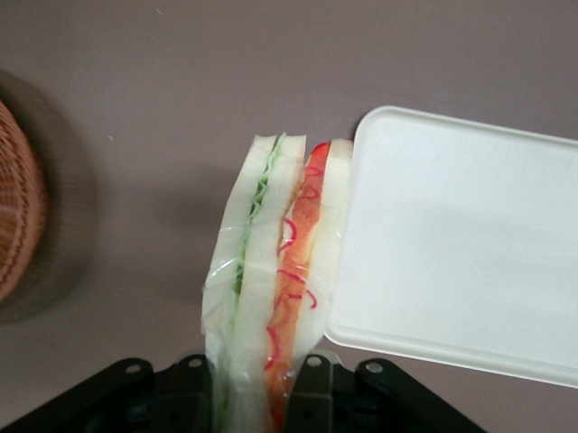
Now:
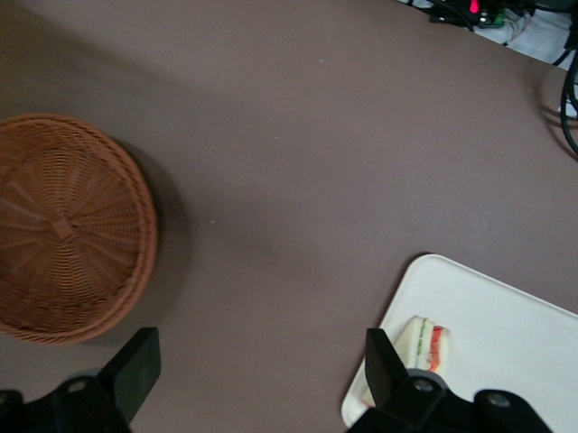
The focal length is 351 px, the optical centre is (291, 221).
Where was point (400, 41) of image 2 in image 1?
out of view
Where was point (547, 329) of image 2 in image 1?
[536, 169]
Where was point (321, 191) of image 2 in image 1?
[229, 67]
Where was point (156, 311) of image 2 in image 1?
[75, 264]
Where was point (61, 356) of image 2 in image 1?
out of view
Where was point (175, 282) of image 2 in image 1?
[87, 223]
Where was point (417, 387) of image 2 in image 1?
on the gripper
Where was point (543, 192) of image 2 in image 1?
out of view
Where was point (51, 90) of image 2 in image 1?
out of view
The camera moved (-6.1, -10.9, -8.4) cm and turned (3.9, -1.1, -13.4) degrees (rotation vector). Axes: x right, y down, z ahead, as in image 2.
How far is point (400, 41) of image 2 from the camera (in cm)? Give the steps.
In image 1: out of view, so can't triangulate
Depth by eye ≈ 44.5 cm
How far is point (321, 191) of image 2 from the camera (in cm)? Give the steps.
In image 1: (229, 67)
Lens distortion: small
Corrected for the turn = (229, 67) rotated by (-3.9, 1.1, 13.4) degrees = (271, 86)
Shift in y = 86 - 191 = -105 px
Pixels from centre = 86 - 221 = -135 px
Depth = (focal length * move down - pixels from centre * move ahead) / shift = (351 * (-10.9) - (-135) * (-8.4)) / (-105) = (-3825.9 - 1134) / (-105) = -4959.9 / (-105) = 47.2 cm
